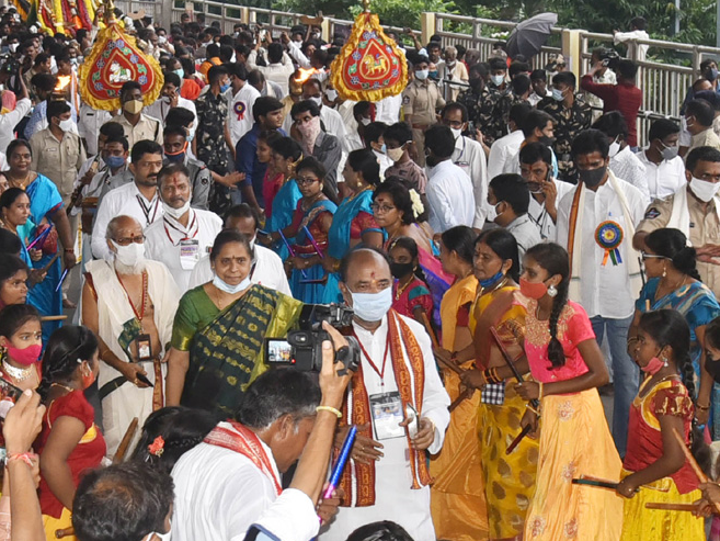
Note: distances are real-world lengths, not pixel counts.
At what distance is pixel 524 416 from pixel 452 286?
2.73 ft

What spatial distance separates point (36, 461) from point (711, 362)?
8.72ft

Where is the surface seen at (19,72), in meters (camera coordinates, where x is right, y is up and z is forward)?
(-3.60, 2.09, 15.33)

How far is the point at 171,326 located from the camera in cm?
681

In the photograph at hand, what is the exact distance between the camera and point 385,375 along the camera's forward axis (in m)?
5.80

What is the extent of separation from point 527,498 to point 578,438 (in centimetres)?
50

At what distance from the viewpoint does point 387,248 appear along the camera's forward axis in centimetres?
731

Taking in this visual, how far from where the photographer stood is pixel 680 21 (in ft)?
83.0

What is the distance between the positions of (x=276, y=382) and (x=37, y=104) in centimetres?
870

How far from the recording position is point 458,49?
20213mm

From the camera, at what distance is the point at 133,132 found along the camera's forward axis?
11.0 metres

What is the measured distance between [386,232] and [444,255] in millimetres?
461

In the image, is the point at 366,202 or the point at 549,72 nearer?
the point at 366,202

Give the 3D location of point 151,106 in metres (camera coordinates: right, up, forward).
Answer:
(-1.80, 1.42, 12.66)

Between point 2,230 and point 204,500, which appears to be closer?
point 204,500

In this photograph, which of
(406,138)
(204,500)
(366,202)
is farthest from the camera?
(406,138)

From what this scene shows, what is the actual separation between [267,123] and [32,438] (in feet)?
23.1

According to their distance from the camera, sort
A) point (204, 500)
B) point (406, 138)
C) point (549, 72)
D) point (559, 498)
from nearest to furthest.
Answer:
point (204, 500)
point (559, 498)
point (406, 138)
point (549, 72)

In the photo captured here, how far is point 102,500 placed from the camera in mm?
3480

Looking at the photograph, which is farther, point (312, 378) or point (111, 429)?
point (111, 429)

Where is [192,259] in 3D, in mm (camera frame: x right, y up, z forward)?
(-864, 57, 7542)

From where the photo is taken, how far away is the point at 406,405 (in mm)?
5765

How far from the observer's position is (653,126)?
9.45m
